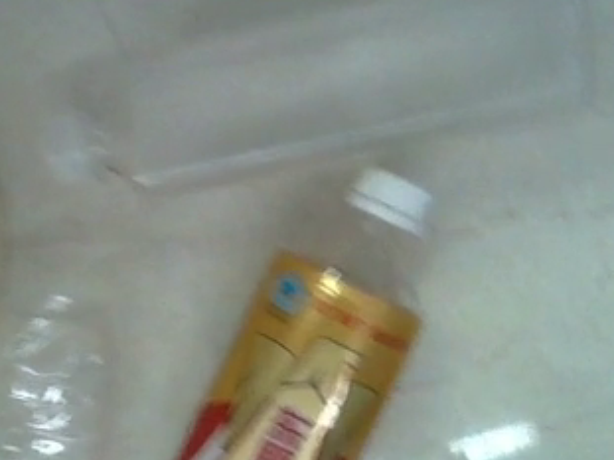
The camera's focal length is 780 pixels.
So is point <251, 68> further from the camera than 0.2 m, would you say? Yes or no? yes
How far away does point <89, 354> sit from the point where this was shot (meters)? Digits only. 0.345
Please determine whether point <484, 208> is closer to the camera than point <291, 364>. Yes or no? no
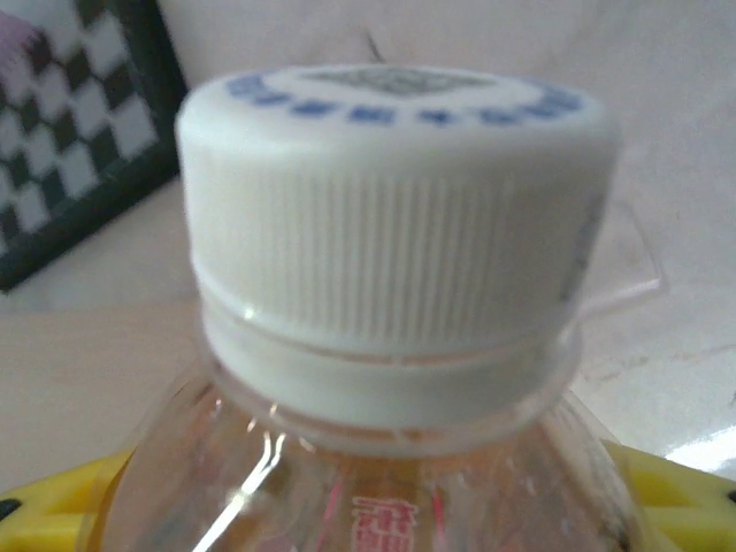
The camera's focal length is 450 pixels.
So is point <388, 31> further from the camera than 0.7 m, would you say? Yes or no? no
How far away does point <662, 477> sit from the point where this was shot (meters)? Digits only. 0.066
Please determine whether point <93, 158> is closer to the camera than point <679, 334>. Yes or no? no
